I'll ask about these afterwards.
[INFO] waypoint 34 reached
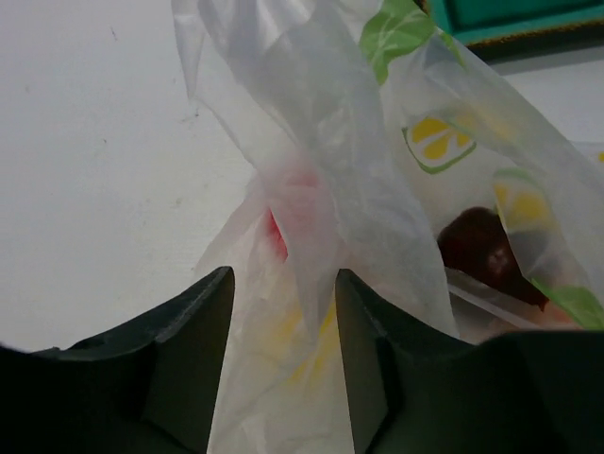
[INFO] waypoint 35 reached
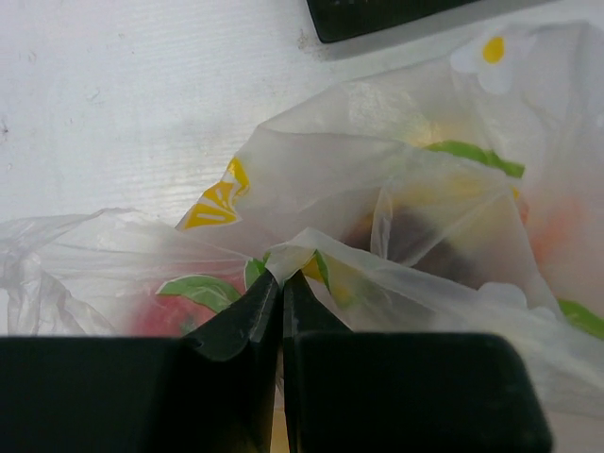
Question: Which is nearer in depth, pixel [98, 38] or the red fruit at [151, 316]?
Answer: red fruit at [151, 316]

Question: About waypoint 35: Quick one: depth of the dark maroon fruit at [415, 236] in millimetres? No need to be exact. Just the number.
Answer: 185

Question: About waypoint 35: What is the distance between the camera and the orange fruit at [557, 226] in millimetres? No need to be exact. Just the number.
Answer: 209

